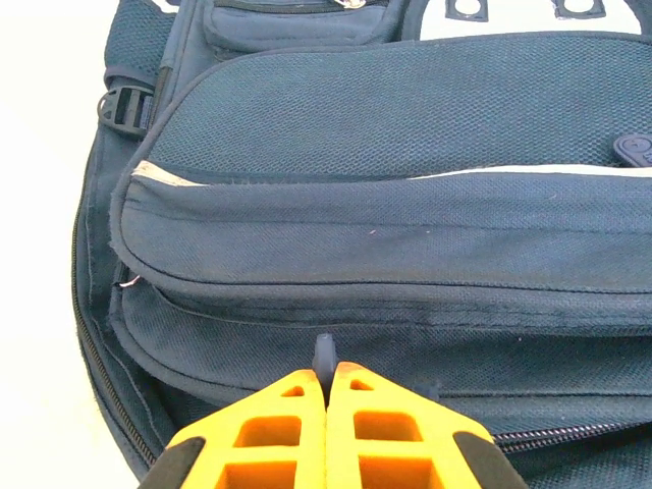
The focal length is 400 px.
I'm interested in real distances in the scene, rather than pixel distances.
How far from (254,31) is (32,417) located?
24.5cm

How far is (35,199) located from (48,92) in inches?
3.51

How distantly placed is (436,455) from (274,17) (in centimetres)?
25.0

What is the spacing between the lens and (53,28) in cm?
30.8

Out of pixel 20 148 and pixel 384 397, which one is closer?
pixel 384 397

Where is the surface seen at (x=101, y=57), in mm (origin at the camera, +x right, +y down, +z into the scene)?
(-167, -140, 298)

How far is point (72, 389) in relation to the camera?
207 mm

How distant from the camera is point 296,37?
234 mm

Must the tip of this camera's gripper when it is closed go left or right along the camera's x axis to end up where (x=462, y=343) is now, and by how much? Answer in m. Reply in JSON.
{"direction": "right", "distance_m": 0.045}

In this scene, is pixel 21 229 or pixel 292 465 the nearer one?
pixel 292 465

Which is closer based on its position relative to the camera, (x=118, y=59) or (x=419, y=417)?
(x=419, y=417)

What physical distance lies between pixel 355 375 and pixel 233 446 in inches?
1.24

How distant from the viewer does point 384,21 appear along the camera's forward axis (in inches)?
9.02

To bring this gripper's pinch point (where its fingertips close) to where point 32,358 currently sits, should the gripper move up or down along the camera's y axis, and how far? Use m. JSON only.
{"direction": "down", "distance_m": 0.029}

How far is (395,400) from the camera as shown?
7.4 cm

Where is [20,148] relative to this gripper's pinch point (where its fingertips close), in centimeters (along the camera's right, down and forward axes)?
(-20.3, -9.7, 17.0)

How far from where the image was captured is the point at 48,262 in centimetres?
23.3

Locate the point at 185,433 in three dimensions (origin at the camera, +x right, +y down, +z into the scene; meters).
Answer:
(-0.022, 0.032, 0.065)

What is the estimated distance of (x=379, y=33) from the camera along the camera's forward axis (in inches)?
8.99

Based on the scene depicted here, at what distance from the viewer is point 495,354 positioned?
12.8cm

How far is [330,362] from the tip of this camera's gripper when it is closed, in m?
0.010

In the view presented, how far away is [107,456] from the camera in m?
0.195

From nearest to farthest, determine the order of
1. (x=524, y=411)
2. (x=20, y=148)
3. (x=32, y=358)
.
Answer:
(x=524, y=411), (x=32, y=358), (x=20, y=148)

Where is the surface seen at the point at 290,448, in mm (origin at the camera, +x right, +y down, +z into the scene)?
(-5, 32, 60)

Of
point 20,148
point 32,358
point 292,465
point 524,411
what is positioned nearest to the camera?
point 292,465

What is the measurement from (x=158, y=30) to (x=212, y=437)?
26.4cm

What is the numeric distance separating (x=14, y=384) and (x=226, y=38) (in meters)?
0.225
